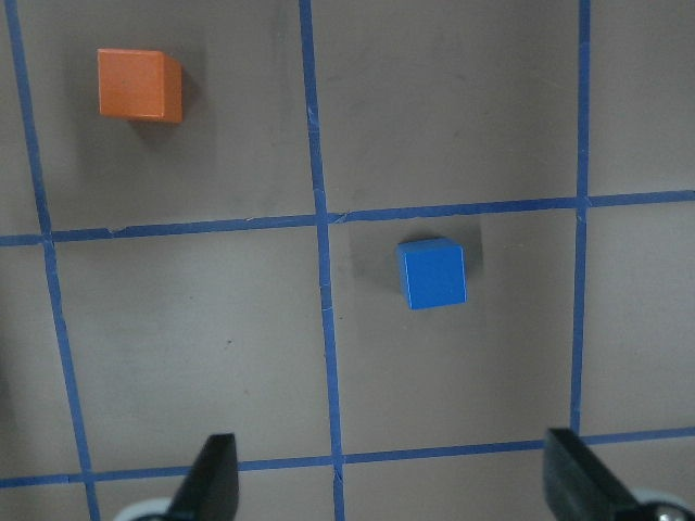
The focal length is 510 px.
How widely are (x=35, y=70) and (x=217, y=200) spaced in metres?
0.184

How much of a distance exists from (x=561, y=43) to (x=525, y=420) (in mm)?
348

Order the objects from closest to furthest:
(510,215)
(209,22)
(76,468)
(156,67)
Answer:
(156,67) → (209,22) → (510,215) → (76,468)

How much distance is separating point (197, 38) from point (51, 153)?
0.160 metres

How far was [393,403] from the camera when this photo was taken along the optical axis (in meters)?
0.487

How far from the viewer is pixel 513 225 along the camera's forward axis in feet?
1.503

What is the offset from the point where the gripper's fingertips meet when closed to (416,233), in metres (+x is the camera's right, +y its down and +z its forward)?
(0.049, -0.082, 0.297)

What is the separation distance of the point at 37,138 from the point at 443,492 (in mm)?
501

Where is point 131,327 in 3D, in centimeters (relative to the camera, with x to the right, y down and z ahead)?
(-20.0, 6.1, 46.5)

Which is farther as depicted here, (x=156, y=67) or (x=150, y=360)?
(x=150, y=360)

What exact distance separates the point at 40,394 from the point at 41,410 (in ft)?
0.055

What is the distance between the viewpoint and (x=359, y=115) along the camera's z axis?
43.6 centimetres

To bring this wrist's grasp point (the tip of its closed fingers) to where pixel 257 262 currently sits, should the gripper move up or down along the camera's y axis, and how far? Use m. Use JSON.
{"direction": "up", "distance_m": 0.056}

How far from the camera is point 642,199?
0.458 meters

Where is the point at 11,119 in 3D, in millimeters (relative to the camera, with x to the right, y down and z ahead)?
(-288, -120, 428)

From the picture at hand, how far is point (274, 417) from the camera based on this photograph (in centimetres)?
48.6

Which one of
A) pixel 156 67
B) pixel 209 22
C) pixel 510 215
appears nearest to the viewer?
pixel 156 67

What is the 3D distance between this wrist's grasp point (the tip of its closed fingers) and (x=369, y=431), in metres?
0.349

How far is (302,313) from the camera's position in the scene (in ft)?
1.533

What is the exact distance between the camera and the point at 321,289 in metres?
0.464

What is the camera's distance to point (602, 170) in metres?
0.452

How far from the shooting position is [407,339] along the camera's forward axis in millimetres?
475

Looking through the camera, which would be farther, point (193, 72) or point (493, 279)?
point (493, 279)

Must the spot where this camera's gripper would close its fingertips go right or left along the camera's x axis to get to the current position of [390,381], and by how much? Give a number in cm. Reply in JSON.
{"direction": "right", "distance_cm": 2.7}

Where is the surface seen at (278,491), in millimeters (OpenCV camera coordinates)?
(-71, 229, 501)

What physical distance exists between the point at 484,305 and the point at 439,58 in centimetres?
22.4

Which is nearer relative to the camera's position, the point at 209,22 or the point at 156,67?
the point at 156,67
